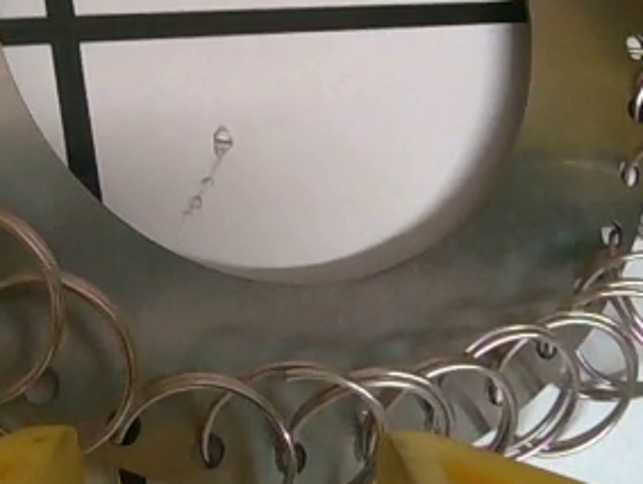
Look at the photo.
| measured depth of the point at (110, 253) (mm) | 115 |
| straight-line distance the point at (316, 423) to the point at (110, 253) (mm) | 36 |
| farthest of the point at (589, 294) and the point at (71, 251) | point at (589, 294) |
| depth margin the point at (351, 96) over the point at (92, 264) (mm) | 23 |
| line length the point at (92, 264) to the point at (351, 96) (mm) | 48 |
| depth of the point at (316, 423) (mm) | 125 |
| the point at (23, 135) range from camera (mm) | 111 |
